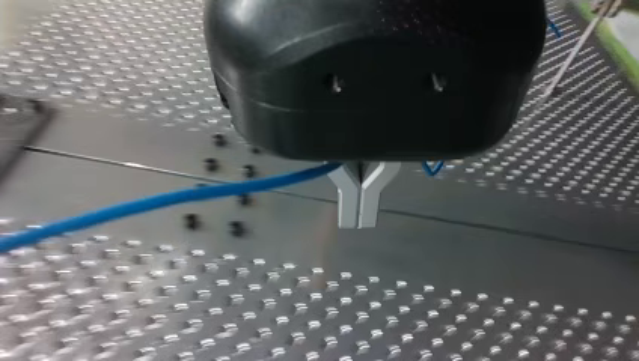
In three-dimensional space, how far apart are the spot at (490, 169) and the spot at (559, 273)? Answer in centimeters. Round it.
12 cm.
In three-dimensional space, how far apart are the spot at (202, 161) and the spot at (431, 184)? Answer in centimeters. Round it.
19 cm.
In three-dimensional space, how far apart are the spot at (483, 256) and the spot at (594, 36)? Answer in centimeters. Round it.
61 cm.
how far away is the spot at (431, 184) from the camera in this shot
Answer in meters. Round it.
0.40 m.
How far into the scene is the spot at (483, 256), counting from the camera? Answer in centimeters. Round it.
35 cm.
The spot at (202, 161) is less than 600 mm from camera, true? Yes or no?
Yes.
